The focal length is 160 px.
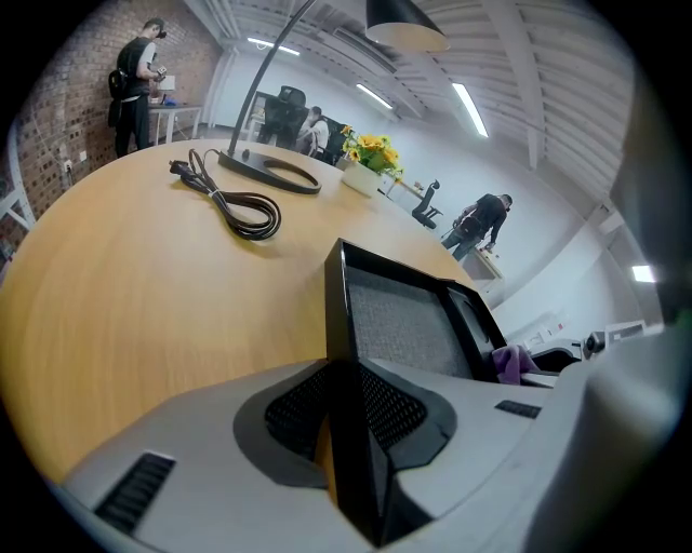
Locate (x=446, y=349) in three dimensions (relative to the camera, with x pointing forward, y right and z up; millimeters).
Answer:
(160, 115, -86)

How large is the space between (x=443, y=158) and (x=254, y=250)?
4476 mm

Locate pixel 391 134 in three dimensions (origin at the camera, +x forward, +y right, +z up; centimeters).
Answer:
(377.8, 134.7, 404.6)

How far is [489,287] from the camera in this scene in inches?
88.93

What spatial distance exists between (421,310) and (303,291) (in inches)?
5.43

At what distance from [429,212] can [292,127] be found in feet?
9.799

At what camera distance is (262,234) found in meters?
0.151

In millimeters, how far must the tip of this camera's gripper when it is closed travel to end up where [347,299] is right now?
37

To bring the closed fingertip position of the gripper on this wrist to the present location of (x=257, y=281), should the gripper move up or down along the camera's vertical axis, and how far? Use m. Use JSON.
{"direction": "up", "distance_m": 0.047}

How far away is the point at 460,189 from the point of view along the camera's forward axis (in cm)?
278.3

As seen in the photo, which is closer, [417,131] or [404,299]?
[404,299]

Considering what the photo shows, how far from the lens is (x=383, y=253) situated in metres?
0.268

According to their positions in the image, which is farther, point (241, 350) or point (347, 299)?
point (347, 299)

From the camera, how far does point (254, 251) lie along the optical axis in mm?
146

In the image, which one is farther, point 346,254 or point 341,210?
point 341,210

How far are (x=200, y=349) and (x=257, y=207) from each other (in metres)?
0.150

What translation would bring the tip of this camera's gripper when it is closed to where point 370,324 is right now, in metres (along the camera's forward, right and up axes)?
(0.034, 0.015, 0.007)

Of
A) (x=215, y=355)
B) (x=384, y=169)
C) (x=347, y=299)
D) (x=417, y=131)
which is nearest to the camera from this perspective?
(x=215, y=355)

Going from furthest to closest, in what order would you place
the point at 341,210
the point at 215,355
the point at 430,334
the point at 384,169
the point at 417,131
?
the point at 417,131, the point at 384,169, the point at 341,210, the point at 430,334, the point at 215,355

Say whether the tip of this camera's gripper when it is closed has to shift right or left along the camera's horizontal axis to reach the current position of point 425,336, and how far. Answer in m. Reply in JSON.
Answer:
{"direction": "right", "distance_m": 0.078}

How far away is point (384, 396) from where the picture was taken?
2.95 inches

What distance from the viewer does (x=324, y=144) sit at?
2.017 metres

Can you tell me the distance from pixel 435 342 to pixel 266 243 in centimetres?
21.0

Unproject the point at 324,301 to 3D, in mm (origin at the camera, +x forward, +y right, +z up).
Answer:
(147, -18, -25)

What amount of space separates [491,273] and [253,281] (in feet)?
10.830

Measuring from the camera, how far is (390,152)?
1.310ft

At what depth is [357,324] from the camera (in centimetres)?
13.9
